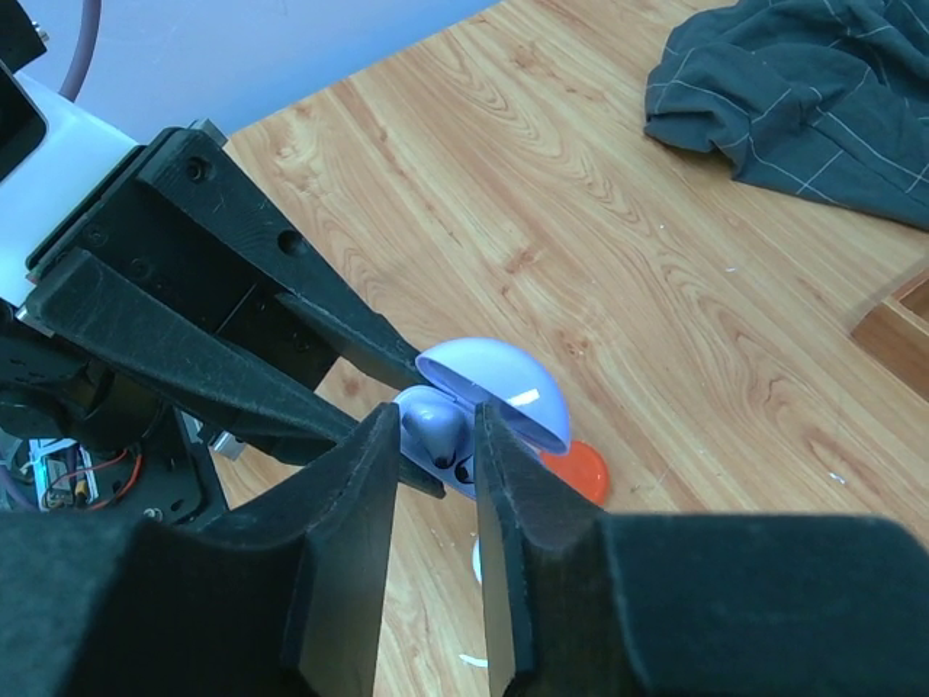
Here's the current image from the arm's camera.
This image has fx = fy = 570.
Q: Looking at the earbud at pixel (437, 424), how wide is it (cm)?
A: approx. 1.4 centimeters
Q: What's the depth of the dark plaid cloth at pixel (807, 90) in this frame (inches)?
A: approx. 17.0 inches
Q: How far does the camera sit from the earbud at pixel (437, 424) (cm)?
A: approx. 15.2 centimeters
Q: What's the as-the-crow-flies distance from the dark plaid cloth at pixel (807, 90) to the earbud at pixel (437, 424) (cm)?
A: approx. 44.7 centimeters
